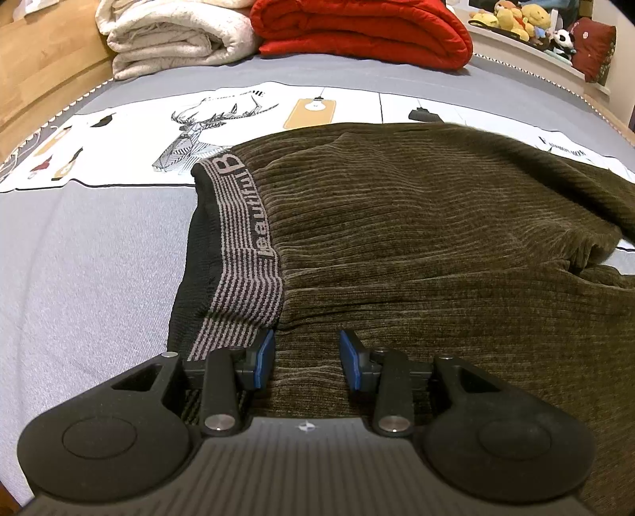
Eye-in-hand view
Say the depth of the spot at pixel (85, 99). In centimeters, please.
65.7 centimeters
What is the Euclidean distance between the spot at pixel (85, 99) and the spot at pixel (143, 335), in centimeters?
100.0 centimeters
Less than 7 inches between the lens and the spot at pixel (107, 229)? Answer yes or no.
no
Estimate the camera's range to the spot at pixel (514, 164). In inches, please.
9.1 inches
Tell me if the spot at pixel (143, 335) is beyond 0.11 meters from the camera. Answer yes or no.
yes
